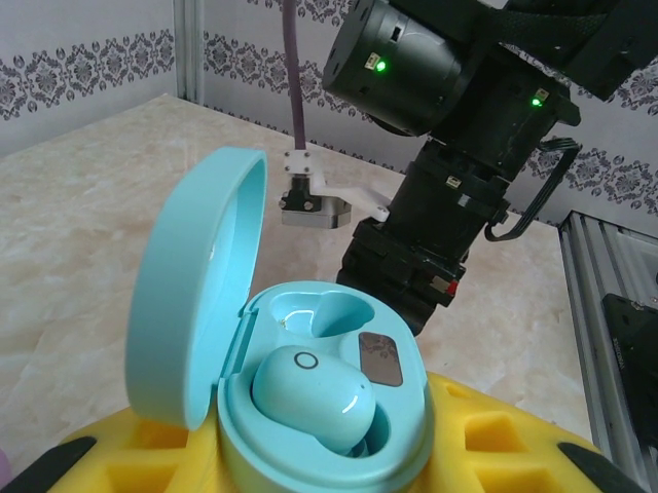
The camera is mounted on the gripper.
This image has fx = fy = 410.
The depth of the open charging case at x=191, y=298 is 5.4 centimetres.
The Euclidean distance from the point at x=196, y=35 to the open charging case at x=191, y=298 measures 80.7 centimetres.
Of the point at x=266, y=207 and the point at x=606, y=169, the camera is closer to the point at x=266, y=207.
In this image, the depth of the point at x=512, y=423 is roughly 6.5 centimetres.
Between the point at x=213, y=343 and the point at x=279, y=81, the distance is 72.9 centimetres.
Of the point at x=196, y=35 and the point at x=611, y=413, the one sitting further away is the point at x=196, y=35.
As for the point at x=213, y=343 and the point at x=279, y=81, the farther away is the point at x=279, y=81.
